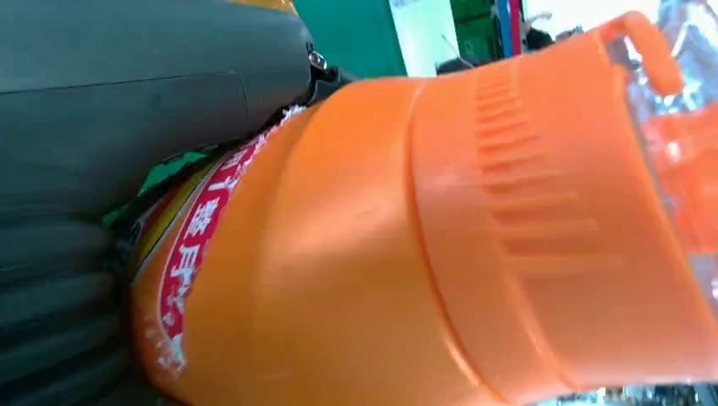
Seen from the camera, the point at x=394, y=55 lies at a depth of 0.71 metres.
